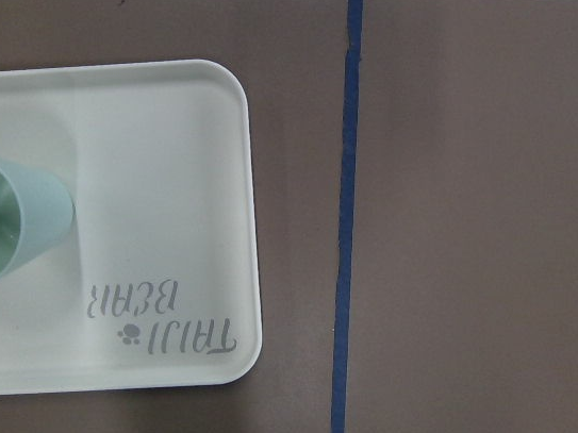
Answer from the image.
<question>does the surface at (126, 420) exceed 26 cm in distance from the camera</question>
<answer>Yes.</answer>
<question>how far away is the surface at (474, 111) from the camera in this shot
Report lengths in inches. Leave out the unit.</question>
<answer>13</answer>
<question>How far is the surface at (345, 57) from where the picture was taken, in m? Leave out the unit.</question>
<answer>0.34</answer>
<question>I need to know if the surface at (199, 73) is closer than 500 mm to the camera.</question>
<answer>Yes.</answer>
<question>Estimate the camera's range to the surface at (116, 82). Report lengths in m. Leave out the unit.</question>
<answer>0.34</answer>
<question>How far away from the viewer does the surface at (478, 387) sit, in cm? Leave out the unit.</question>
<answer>35</answer>
